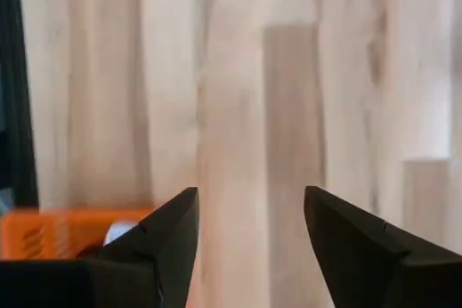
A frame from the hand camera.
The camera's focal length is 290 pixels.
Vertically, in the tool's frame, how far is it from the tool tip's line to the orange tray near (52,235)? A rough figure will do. 0.08 m down
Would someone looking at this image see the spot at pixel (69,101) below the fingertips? no
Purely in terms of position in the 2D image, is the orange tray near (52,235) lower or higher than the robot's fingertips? lower
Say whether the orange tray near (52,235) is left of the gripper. yes
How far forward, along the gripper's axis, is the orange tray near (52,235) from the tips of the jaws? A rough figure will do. 0.08 m
